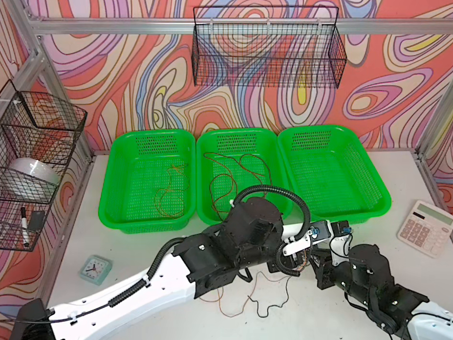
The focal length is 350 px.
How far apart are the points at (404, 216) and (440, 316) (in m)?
0.54
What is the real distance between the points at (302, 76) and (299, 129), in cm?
18.5
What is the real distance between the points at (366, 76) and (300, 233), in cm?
70.1
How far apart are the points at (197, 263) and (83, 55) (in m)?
0.79
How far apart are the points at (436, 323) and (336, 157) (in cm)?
73.1
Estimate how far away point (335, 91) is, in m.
1.12
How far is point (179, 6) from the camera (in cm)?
91.1
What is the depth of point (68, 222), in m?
1.09
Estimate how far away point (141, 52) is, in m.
1.00
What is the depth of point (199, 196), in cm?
99.5
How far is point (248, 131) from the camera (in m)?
1.18
